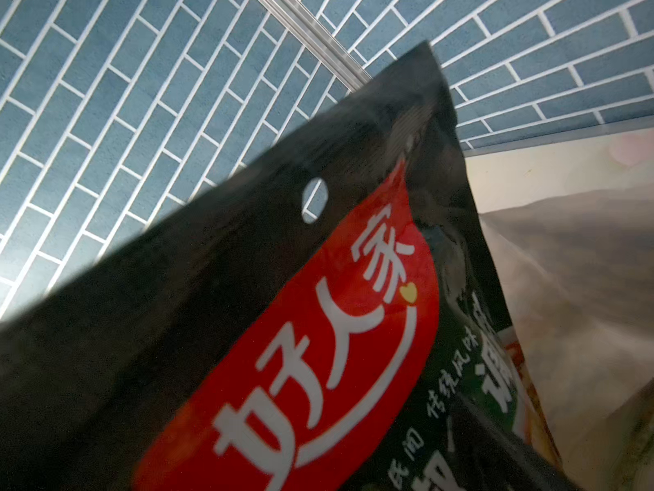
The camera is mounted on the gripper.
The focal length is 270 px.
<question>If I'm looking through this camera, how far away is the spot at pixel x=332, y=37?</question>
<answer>549 millimeters</answer>
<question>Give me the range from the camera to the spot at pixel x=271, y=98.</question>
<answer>550 millimeters</answer>
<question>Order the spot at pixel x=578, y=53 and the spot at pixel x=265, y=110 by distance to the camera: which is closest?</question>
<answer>the spot at pixel x=578, y=53</answer>
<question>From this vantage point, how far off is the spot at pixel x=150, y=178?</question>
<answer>483 millimeters</answer>
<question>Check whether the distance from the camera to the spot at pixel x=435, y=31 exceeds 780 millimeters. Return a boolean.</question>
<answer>false</answer>
